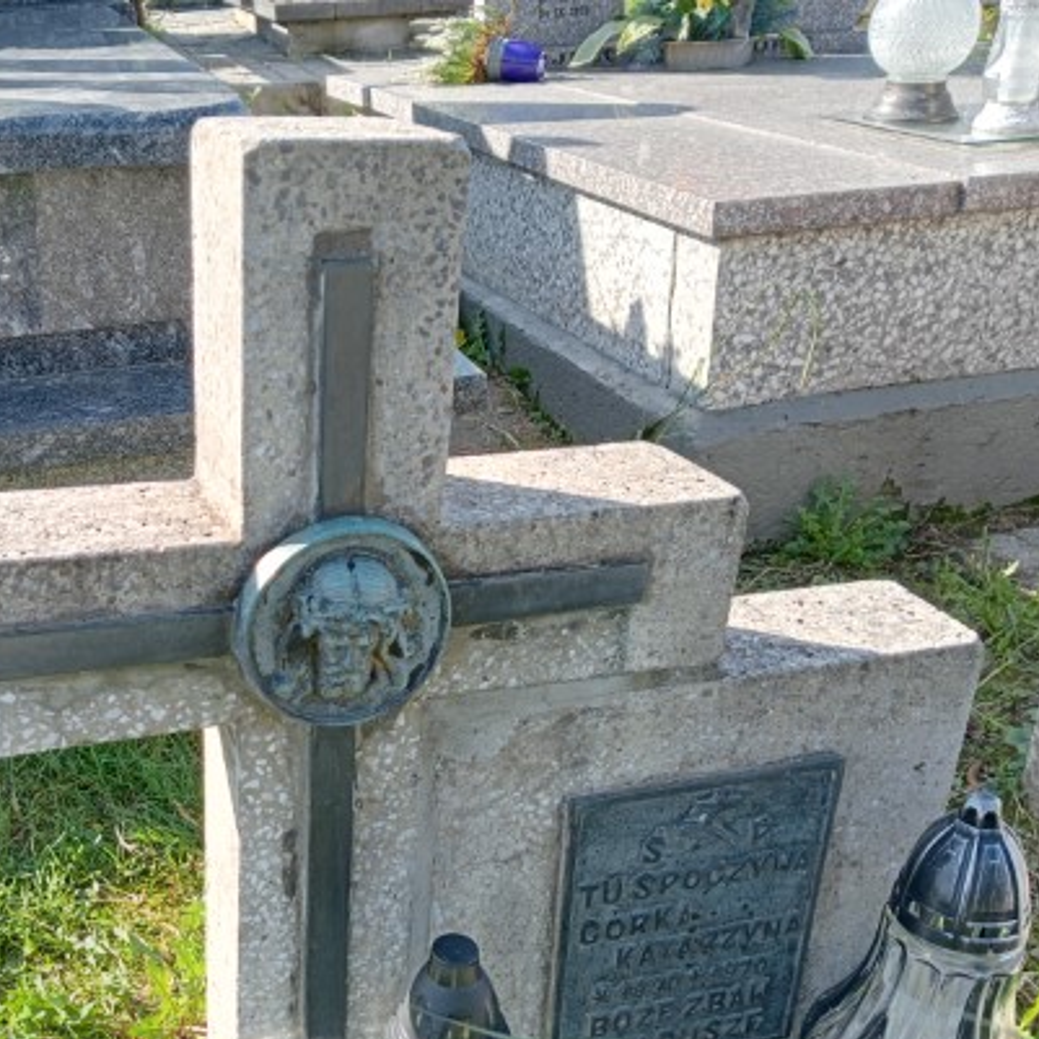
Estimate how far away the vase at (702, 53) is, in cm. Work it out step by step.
Edge pixels: (663, 56), (753, 53)
Real size ≈ 21.3 cm
Size in pixels = √((753 − 663)² + (56 − 53)²) = 90 px
Focal length ≈ 1340 px
Distance = focal length × real size ÷ size in pixels = 1340 × 21.3 ÷ 90 = 317.1 cm
